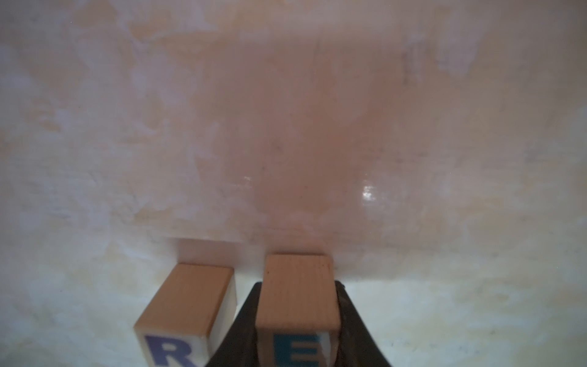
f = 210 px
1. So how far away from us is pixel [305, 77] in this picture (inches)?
approximately 2.7 in
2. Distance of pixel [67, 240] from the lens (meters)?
approximately 0.103 m
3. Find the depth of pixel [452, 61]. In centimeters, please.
approximately 6.6 cm
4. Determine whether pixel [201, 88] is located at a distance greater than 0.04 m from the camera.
yes
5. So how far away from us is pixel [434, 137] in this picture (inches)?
approximately 2.9 in
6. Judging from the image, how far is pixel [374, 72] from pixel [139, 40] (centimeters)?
approximately 7.9 cm
